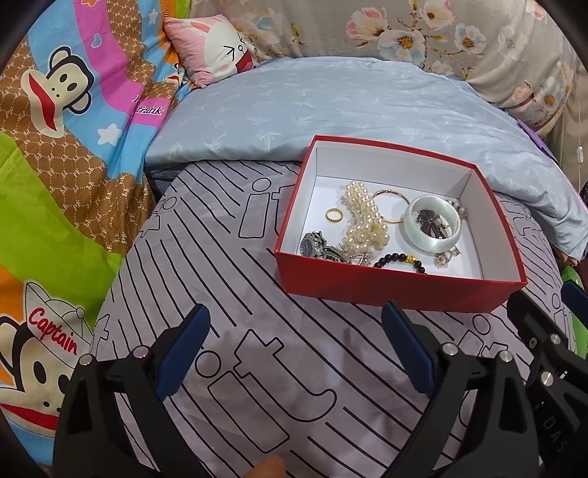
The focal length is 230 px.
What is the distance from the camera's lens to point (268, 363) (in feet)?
0.546

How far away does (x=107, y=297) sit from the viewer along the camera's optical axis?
0.202 metres

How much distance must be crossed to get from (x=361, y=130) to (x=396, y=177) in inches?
4.25

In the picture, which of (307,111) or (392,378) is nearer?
(392,378)

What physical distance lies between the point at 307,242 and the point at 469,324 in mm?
192

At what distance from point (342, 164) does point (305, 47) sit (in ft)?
2.870

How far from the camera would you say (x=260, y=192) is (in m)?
0.294

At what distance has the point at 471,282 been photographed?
0.128 metres

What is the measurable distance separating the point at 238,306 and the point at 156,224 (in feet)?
0.587

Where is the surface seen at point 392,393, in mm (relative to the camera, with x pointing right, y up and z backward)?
(81, -127, -142)

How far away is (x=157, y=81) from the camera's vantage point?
468mm

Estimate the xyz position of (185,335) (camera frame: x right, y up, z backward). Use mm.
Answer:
(-44, -39, -78)

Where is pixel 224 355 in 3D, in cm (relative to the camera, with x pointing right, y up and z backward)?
(-6.0, -10.0, -16.9)

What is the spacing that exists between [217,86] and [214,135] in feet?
1.394

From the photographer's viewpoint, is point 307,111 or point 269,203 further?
point 307,111

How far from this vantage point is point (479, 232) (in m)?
0.211

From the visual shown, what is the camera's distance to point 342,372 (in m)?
0.158

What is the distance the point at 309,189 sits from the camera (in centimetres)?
26.5

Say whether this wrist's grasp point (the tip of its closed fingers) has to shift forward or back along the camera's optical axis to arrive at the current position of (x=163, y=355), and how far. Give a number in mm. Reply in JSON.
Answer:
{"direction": "back", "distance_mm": 69}

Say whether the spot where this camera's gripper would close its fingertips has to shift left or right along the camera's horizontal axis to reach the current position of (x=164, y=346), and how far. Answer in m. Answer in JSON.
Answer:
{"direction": "left", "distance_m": 0.047}

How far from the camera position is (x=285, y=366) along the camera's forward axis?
0.539ft

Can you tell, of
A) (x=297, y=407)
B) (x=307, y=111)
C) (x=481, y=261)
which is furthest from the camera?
(x=307, y=111)

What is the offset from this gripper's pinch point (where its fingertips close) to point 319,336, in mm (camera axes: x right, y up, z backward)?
(22, -48, -48)

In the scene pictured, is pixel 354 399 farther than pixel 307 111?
No

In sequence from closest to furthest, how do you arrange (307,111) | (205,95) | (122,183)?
(122,183)
(307,111)
(205,95)

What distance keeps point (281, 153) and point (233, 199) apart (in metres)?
0.100

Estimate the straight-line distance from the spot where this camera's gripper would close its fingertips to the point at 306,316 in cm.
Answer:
6.9
